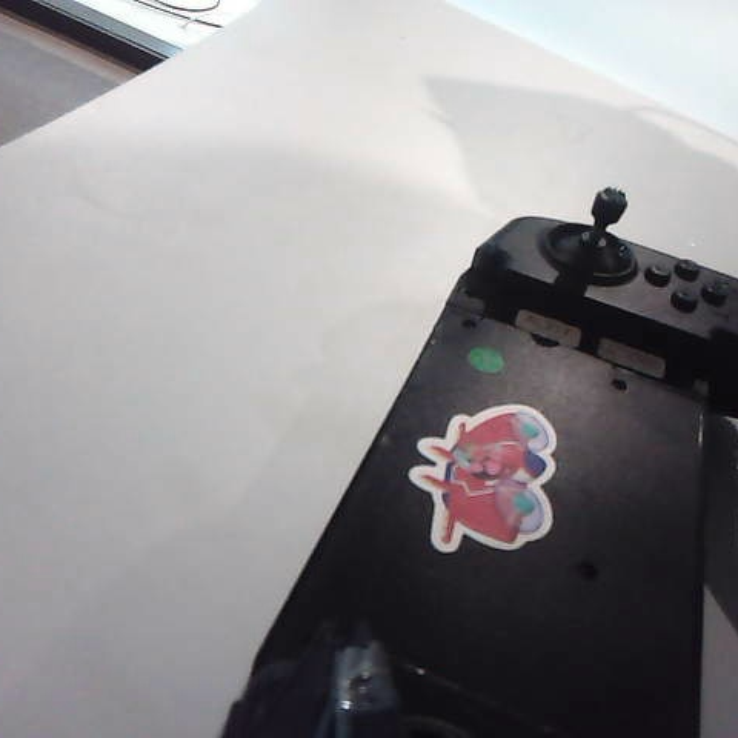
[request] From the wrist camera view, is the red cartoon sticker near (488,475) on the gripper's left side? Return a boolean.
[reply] False
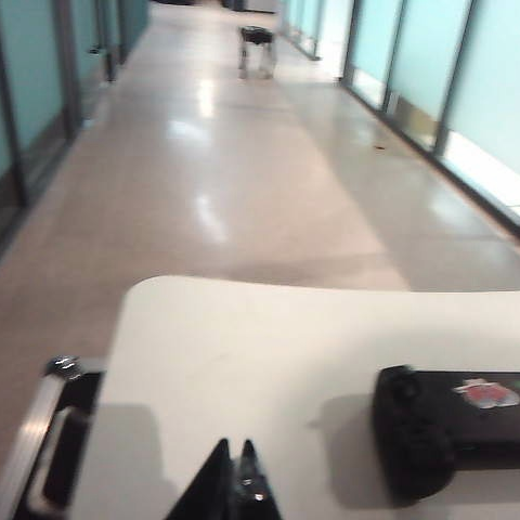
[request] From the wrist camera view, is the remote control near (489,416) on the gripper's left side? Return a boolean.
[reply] False
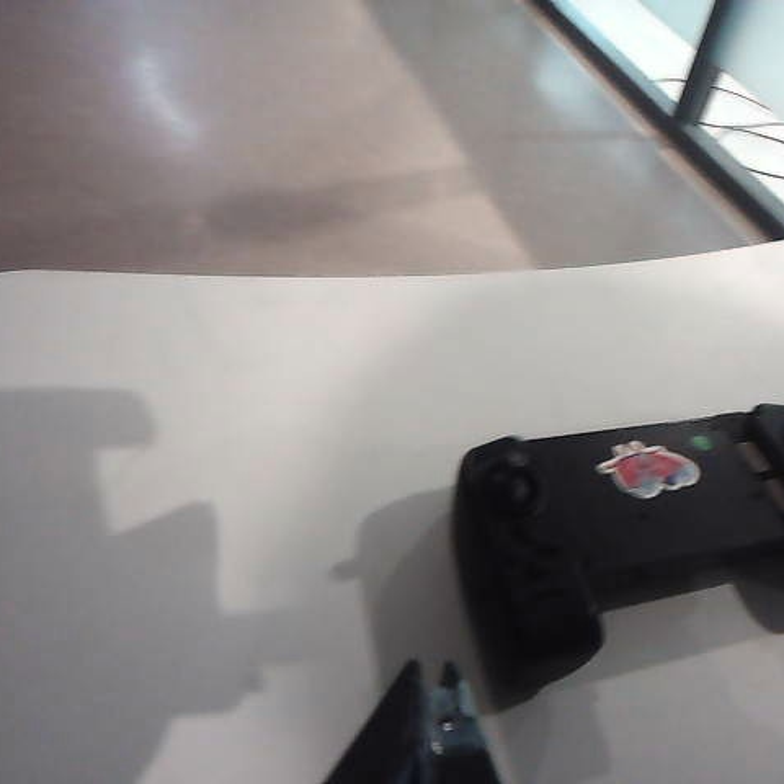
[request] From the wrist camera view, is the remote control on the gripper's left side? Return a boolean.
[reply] False
